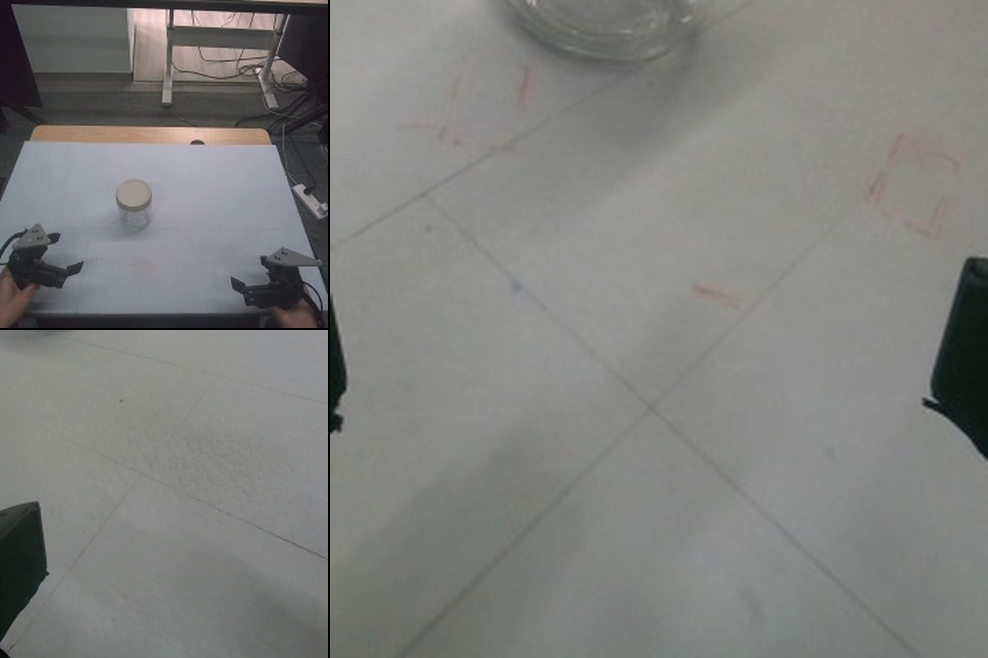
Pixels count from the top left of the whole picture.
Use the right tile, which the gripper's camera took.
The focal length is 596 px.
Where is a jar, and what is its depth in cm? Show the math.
Pixel: (611, 26)
Endpoints: (528, 31), (690, 31)
Span in the image = 690 - 528 = 162 px
True span ≈ 6.3 cm
Distance = focal length * true span / span in the image = 596 * 6.3 / 162 = 23.2 cm
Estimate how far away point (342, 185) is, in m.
0.172
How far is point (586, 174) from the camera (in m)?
0.186
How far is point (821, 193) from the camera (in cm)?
19.7
